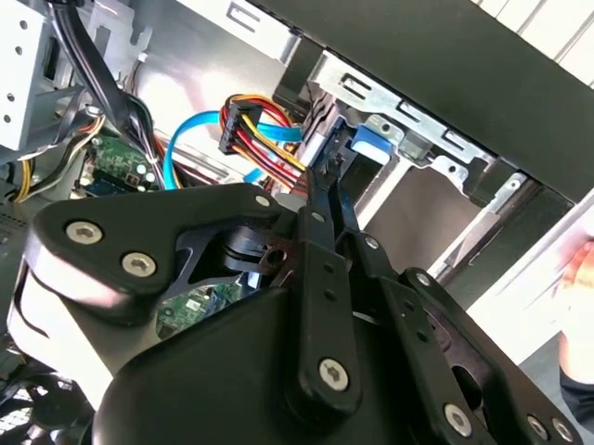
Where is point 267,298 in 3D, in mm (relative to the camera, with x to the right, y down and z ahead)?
(-6, 18, 83)

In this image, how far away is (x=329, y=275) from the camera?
0.088 meters

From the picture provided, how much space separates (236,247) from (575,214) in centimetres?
36.6

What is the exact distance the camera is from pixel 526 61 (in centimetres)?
12.8

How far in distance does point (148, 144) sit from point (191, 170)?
0.084 meters

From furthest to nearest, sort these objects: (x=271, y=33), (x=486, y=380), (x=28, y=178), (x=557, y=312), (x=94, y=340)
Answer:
(x=557, y=312) > (x=28, y=178) > (x=271, y=33) > (x=486, y=380) > (x=94, y=340)

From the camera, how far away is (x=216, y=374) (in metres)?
0.062

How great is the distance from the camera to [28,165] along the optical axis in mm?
294

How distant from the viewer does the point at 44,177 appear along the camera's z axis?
0.329m

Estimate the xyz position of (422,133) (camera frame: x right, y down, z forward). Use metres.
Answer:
(0.051, -0.035, 0.146)

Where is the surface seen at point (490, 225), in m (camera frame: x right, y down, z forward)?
(0.086, 0.002, 0.161)

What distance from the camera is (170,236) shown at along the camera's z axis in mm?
81

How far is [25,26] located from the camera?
139 millimetres

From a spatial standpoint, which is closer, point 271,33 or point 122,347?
point 122,347

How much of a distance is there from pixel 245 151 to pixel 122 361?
11.5 centimetres

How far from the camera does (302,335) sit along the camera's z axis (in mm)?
69

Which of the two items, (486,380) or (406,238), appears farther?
(406,238)

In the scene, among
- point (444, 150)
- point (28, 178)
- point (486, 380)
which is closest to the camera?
point (486, 380)

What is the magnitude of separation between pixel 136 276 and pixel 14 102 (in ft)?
0.442

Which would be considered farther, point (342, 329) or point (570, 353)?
point (570, 353)

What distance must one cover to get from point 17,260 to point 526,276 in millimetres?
482

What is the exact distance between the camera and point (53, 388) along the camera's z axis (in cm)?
33.8

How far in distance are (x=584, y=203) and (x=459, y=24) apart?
306mm
